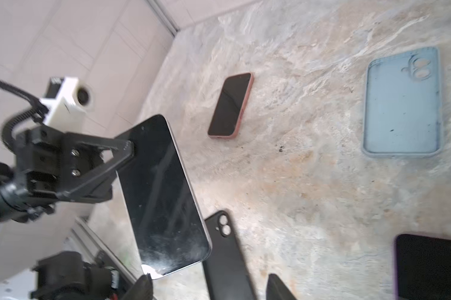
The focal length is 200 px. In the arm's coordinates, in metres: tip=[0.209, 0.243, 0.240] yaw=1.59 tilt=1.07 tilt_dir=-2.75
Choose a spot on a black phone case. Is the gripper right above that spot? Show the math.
Black phone case: at (231, 295)
Spot straight below the gripper: (301, 285)
Gap right in the picture: about -0.102 m
Gap up in the picture: about -0.010 m
Picture right, in the arm's axes = (cos(yaw), sin(yaw)) = (cos(1.59), sin(1.59)) = (-0.019, 1.000)
Picture up, in the arm's axes = (-sin(yaw), cos(yaw)) = (-1.000, -0.019)
Move = gap right * picture right + gap up * picture up = -0.102 * (-0.019, 1.000) + (-0.010) * (-1.000, -0.019) = (0.012, -0.102) m
Target = tip + move = (0.209, 0.243) + (0.012, -0.102) = (0.221, 0.141) m
Length of the move = sqrt(0.012^2 + (-0.102)^2) = 0.103 m
Lined up (within 0.02 m)? 0.103 >= 0.02, so no
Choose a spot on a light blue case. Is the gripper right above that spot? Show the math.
Light blue case: at (401, 122)
Spot straight below the gripper: (301, 285)
Gap right in the picture: about 0.163 m
Gap up in the picture: about 0.176 m
Picture right, in the arm's axes = (cos(yaw), sin(yaw)) = (cos(1.59), sin(1.59)) = (-0.019, 1.000)
Picture up, in the arm's axes = (-sin(yaw), cos(yaw)) = (-1.000, -0.019)
Move = gap right * picture right + gap up * picture up = 0.163 * (-0.019, 1.000) + 0.176 * (-1.000, -0.019) = (-0.179, 0.160) m
Target = tip + move = (0.209, 0.243) + (-0.179, 0.160) = (0.030, 0.403) m
Length of the move = sqrt((-0.179)^2 + 0.160^2) = 0.240 m
Lined up (within 0.02 m)? 0.240 >= 0.02, so no
